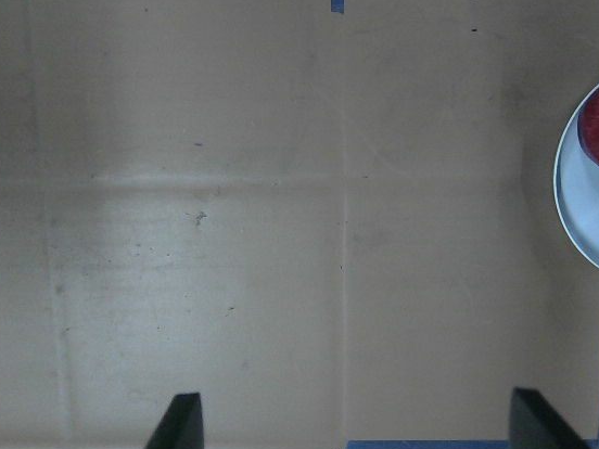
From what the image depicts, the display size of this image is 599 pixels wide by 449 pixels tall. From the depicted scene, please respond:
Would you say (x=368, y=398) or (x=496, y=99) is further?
(x=368, y=398)

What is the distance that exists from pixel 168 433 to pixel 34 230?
367 mm

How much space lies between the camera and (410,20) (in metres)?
0.393

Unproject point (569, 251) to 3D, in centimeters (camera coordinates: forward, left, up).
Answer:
(41.6, -22.6, -2.2)

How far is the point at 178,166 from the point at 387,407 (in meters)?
0.277

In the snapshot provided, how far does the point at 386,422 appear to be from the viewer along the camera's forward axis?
447 millimetres

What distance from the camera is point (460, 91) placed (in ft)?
1.311

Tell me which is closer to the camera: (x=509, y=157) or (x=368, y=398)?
(x=509, y=157)

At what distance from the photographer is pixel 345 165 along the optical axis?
1.355 feet

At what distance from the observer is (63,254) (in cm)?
43.5

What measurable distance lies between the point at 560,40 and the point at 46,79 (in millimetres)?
412

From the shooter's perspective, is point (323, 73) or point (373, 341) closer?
point (323, 73)

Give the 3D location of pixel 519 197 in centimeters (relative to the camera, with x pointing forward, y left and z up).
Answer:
(41.1, -18.2, 2.2)

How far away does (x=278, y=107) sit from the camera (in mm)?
408

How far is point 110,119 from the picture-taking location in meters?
0.416

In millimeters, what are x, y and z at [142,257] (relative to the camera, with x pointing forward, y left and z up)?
(433, 133, -28)

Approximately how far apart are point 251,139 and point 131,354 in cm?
21.5

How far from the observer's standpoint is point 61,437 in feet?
1.516

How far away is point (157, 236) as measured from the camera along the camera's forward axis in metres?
0.429

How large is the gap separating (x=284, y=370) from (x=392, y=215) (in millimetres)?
165

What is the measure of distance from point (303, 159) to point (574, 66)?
228 millimetres
